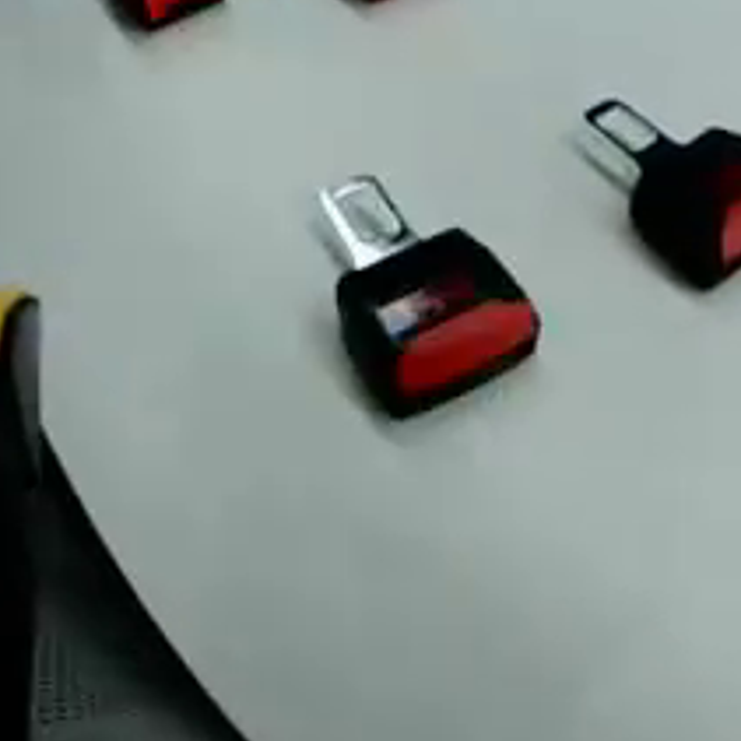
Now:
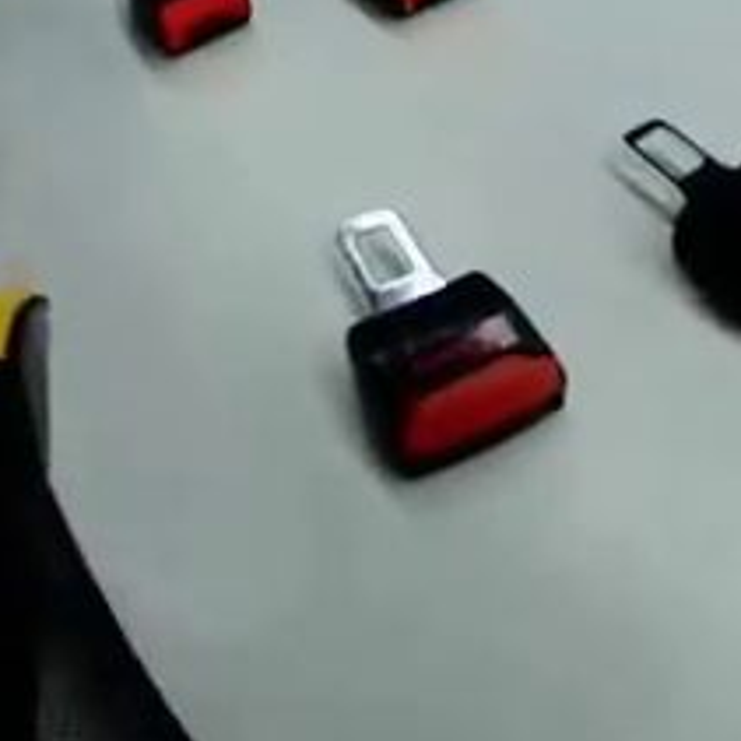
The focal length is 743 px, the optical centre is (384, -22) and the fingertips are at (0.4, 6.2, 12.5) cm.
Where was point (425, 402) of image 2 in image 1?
[411, 347]
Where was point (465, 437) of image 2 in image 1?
[449, 378]
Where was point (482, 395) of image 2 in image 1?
[466, 339]
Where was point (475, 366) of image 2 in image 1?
[458, 313]
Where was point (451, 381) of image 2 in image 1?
[435, 327]
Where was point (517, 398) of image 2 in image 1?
[498, 342]
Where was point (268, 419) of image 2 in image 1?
[259, 365]
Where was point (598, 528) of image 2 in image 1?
[572, 466]
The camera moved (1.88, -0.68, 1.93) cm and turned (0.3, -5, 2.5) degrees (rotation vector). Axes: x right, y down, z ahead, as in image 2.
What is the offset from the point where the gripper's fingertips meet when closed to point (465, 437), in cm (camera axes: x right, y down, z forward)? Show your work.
In image 1: (449, 378)
Lens distortion: large, but it mostly cancels out here
Corrected for the turn = (449, 378) rotated by (-0.3, 5, -2.5) degrees = (533, 383)
Parallax in x = 533 - 465 = 68 px
Pixels from centre = 533 - 384 = 149 px
Depth = (focal length * move right - pixels from centre * move ahead) / parallax = (743 * 1.88 - 149 * 1.93) / 68 = (1396.84 - 287.57) / 68 = 1109.27 / 68 = 16.3 cm
Right of the camera ≈ 2.1 cm
Down from the camera ≈ 11.7 cm
Offset = (right, down, depth) - fingertips = (2.1, 11.7, 16.3) - (0.4, 6.2, 12.5) = (1.7, 5.5, 3.8) cm
Between the fingers? no
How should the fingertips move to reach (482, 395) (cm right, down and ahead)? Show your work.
In image 1: (466, 339)
Lens distortion: large, but it mostly cancels out here
Corrected for the turn = (466, 339) rotated by (-0.3, 5, -2.5) degrees = (549, 344)
Parallax in x = 549 - 482 = 67 px
Pixels from centre = 549 - 384 = 165 px
Depth = (focal length * move right - pixels from centre * move ahead) / parallax = (743 * 1.88 - 165 * 1.93) / 67 = (1396.84 - 318.45) / 67 = 1078.39 / 67 = 16.1 cm
Right of the camera ≈ 2.4 cm
Down from the camera ≈ 10.2 cm
Offset = (right, down, depth) - fingertips = (2.4, 10.2, 16.1) - (0.4, 6.2, 12.5) = (2.0, 4.0, 3.6) cm
Between the fingers? no
